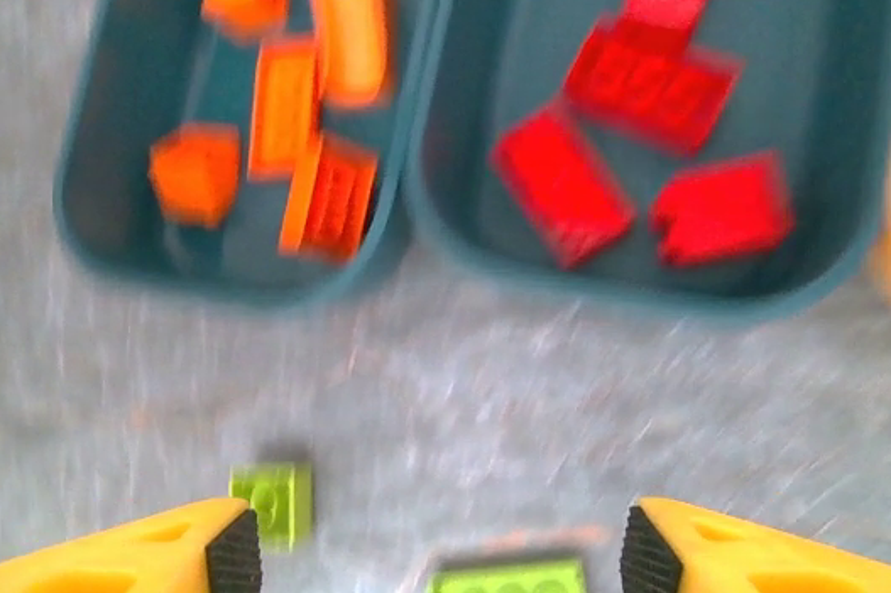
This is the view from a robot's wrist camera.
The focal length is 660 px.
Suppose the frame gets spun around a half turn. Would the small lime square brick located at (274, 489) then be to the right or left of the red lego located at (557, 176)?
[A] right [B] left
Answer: A
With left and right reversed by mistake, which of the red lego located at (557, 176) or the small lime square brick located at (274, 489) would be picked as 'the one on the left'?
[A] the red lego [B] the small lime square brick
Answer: A
